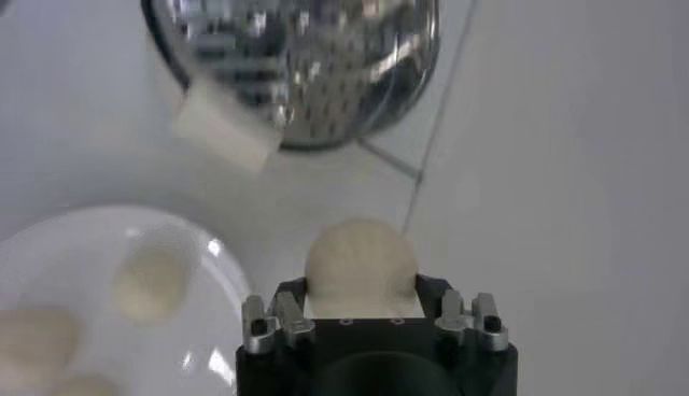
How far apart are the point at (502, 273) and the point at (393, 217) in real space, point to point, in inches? 10
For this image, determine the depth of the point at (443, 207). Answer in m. 0.64
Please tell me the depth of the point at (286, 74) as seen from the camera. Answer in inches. 15
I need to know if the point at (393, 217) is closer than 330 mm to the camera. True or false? false
